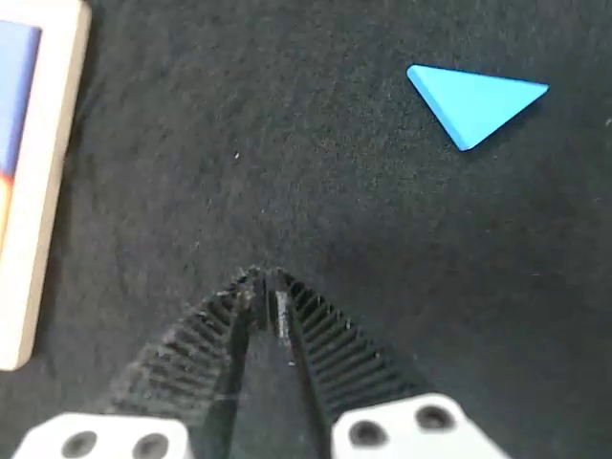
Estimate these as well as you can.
What's the depth of the surface at [122, 208] in this frame?
Answer: Approx. 0.153 metres
Which is nearest the camera out of the surface at [336, 434] and the surface at [207, 54]?
Answer: The surface at [336, 434]
distance the surface at [122, 208] and the light blue triangle @ [477, 98]
Answer: Approx. 0.128 metres
